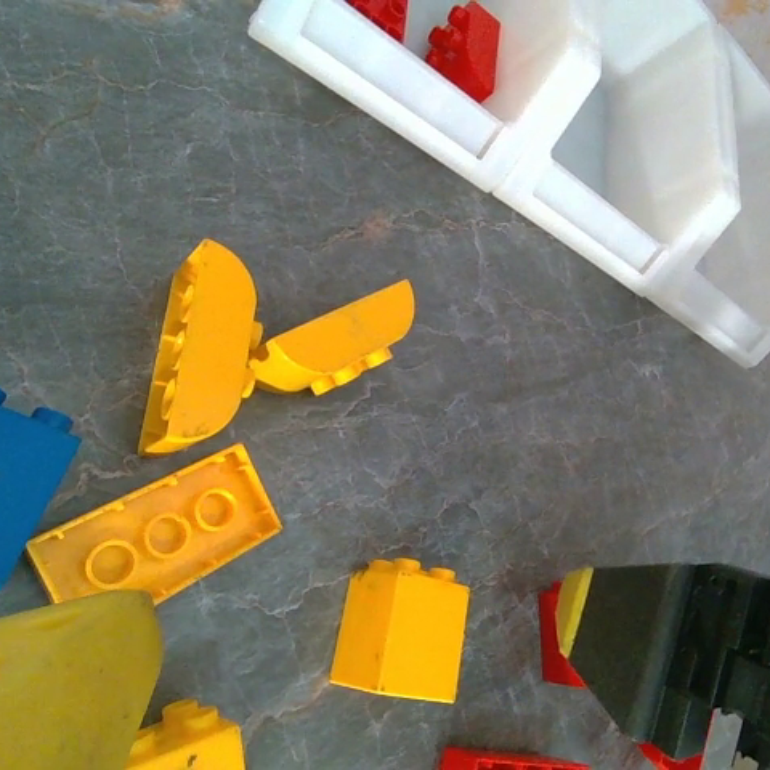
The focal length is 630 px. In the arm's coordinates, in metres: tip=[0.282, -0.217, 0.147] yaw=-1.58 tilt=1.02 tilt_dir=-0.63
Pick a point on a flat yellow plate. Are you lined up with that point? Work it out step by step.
Flat yellow plate: at (153, 538)
Where the gripper would land if lowered straight down: (163, 608)
Error right in the picture ≈ -0.008 m
Error up in the picture ≈ 0.020 m
Picture right, in the arm's axes = (cos(yaw), sin(yaw)) = (cos(-1.58), sin(-1.58)) = (-0.009, -1.000)
Picture up, in the arm's axes = (-sin(yaw), cos(yaw)) = (1.000, -0.009)
Move = error right * picture right + error up * picture up = -0.008 * (-0.009, -1.000) + 0.020 * (1.000, -0.009) = (0.020, 0.008) m
Goal = tip + move = (0.282, -0.217) + (0.020, 0.008) = (0.302, -0.209) m
Distance to move = sqrt(0.020^2 + 0.008^2) = 0.022 m
Lined up (within 0.02 m)? 0.022 >= 0.02, so no
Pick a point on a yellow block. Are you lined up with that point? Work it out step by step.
Yellow block: at (401, 634)
Where the gripper would land if lowered straight down: (163, 608)
Error right in the picture ≈ 0.066 m
Error up in the picture ≈ -0.009 m
Picture right, in the arm's axes = (cos(yaw), sin(yaw)) = (cos(-1.58), sin(-1.58)) = (-0.009, -1.000)
Picture up, in the arm's axes = (-sin(yaw), cos(yaw)) = (1.000, -0.009)
Move = error right * picture right + error up * picture up = 0.066 * (-0.009, -1.000) + (-0.009) * (1.000, -0.009) = (-0.010, -0.066) m
Goal = tip + move = (0.282, -0.217) + (-0.010, -0.066) = (0.272, -0.283) m
Distance to move = sqrt((-0.010)^2 + (-0.066)^2) = 0.067 m
Lined up (within 0.02 m)? 0.067 >= 0.02, so no
